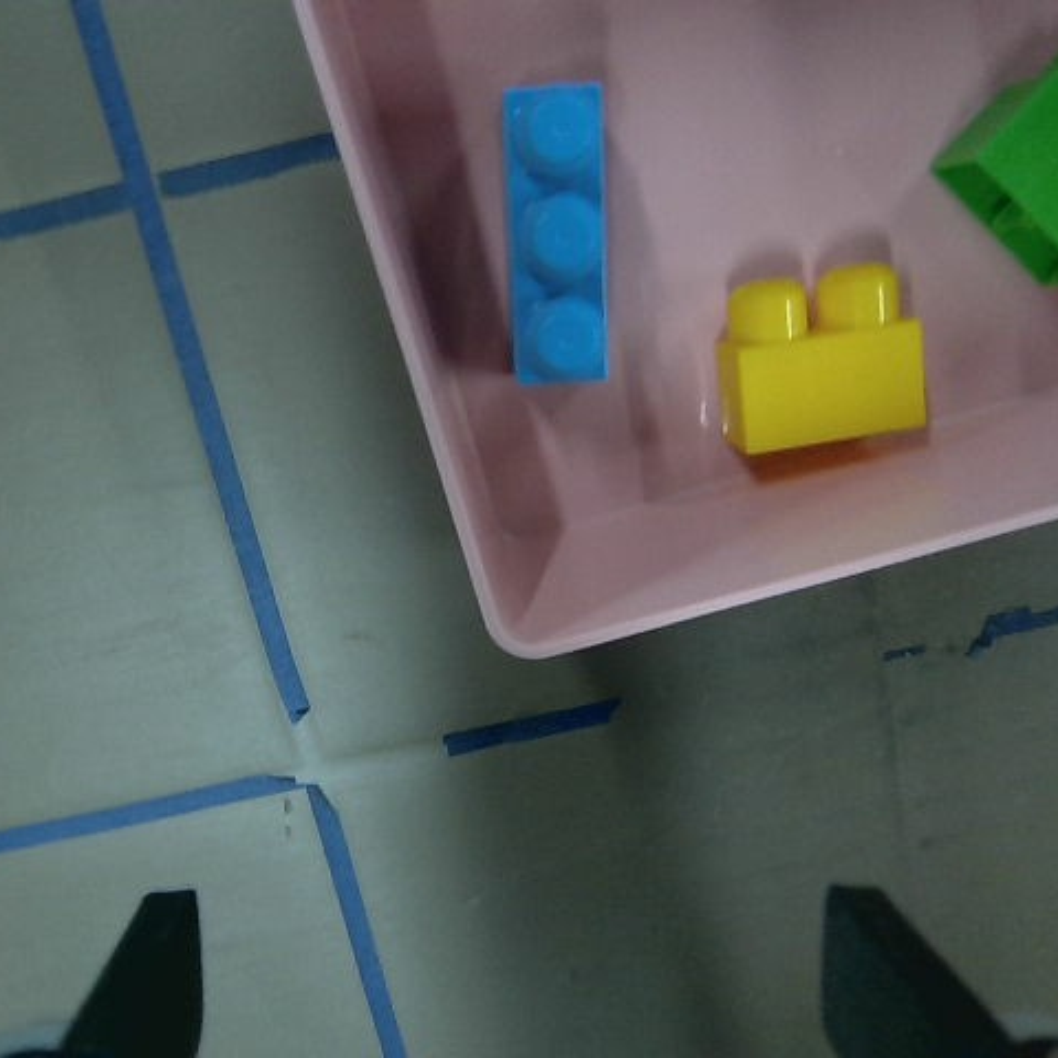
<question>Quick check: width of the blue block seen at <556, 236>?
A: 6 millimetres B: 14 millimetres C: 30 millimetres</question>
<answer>C</answer>
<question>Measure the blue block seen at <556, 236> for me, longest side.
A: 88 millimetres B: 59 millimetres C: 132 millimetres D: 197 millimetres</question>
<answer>A</answer>
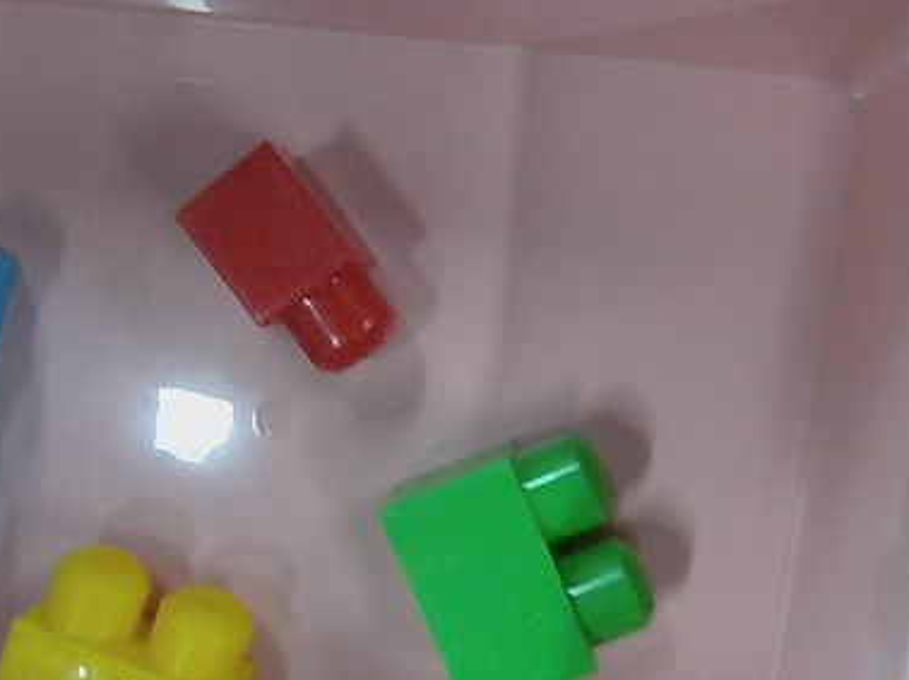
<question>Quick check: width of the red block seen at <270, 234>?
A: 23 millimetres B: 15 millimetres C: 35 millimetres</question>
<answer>C</answer>
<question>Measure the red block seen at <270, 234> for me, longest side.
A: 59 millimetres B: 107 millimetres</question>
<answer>A</answer>
